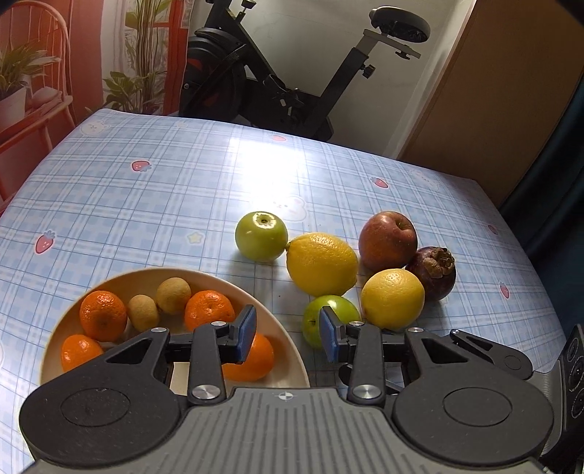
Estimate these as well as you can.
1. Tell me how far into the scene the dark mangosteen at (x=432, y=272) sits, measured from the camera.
237 millimeters
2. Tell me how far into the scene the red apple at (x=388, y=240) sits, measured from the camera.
248 millimeters
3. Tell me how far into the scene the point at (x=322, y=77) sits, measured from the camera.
1059 millimeters
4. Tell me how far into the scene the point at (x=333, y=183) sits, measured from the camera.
373 millimeters
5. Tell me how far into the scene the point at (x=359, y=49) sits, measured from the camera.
705 millimeters
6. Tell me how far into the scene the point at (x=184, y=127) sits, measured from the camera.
389 millimeters
